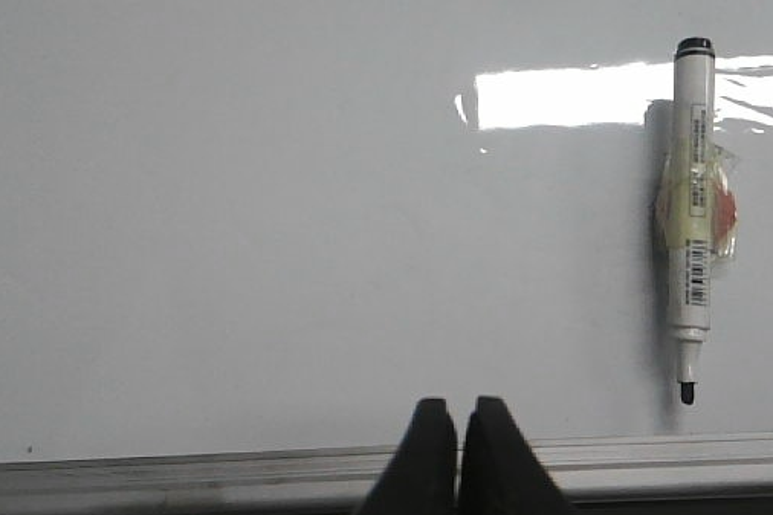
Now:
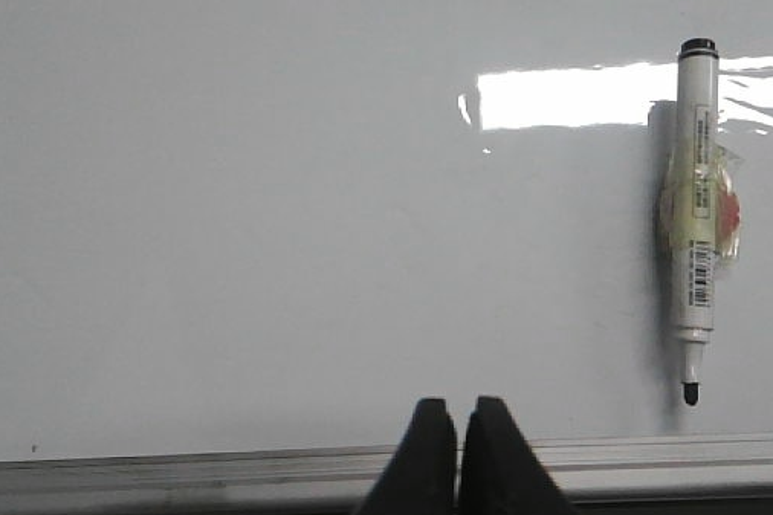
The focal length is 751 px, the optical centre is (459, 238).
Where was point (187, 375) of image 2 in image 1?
[184, 376]
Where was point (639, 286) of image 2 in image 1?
[636, 286]
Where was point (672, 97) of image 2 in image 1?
[669, 96]
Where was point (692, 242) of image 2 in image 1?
[689, 241]
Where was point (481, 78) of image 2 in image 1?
[479, 78]
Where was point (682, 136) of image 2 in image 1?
[678, 135]
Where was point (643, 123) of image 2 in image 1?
[640, 122]
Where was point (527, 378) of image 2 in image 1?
[525, 378]
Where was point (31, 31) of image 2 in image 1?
[27, 32]
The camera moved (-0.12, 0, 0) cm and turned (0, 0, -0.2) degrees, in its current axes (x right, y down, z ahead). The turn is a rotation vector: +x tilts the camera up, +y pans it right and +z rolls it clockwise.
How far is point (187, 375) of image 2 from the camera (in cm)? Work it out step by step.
Match in image 1: (184, 376)
Lens distortion: small
With the camera's turn undone = (184, 376) rotated by (0, 0, 0.2) degrees = (184, 375)
Parallax in x = 184 − 187 = -3 px, too small to triangulate
Estimated depth ≈ 28.2 cm
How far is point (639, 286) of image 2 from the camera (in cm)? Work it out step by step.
Match in image 1: (636, 286)
Lens distortion: small
With the camera's turn undone = (636, 286) rotated by (0, 0, 0.2) degrees = (636, 287)
Parallax in x = 636 − 639 = -3 px, too small to triangulate
Estimated depth ≈ 29.6 cm
